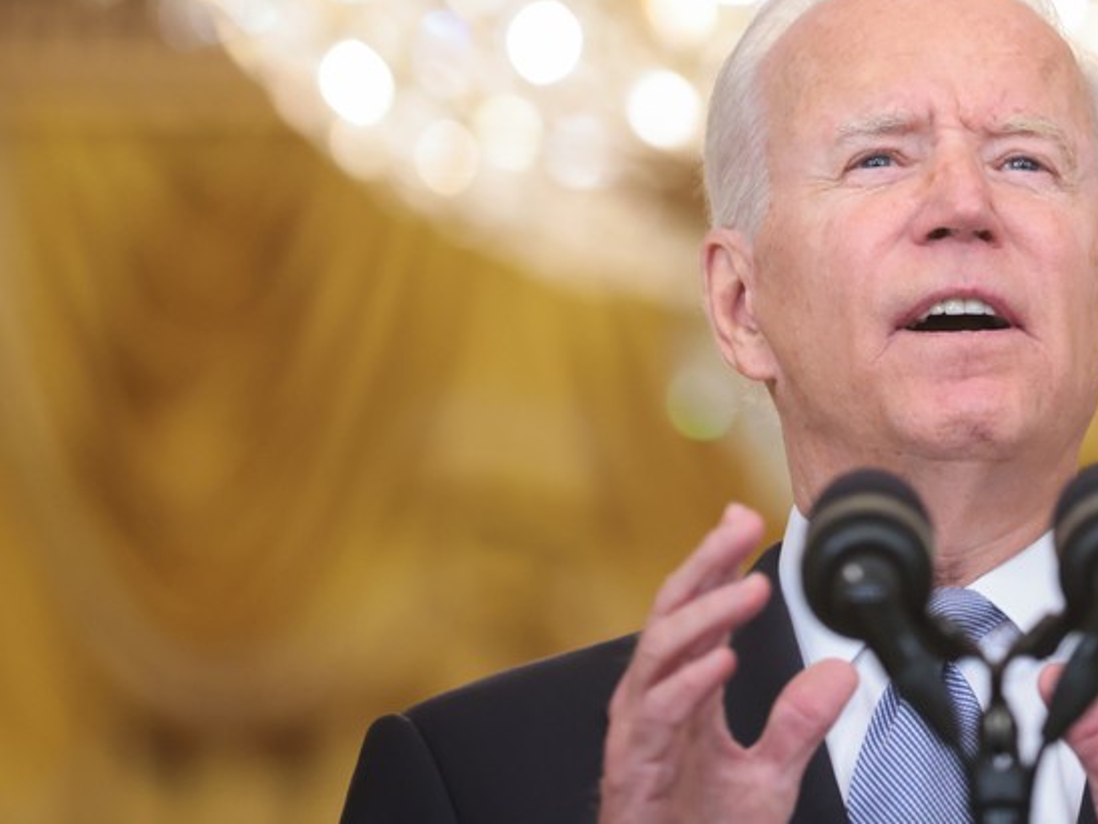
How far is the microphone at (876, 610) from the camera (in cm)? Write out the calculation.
Opposite edges: (892, 473), (960, 758)
Physical size across the view ≈ 10.9 cm
Size in pixels = √((960 − 892)² + (758 − 473)²) = 293 px
Focal length ≈ 11540 px
Depth = focal length × physical size / size in pixels = 11540 × 10.9 / 293 = 429.3 cm
